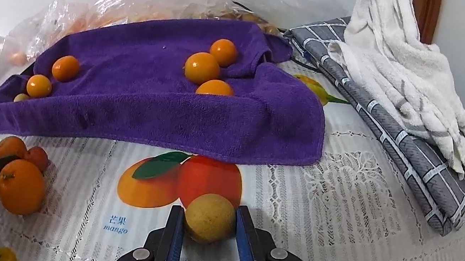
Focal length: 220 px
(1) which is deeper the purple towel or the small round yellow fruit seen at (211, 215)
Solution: the purple towel
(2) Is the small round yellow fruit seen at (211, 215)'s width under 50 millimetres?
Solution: yep
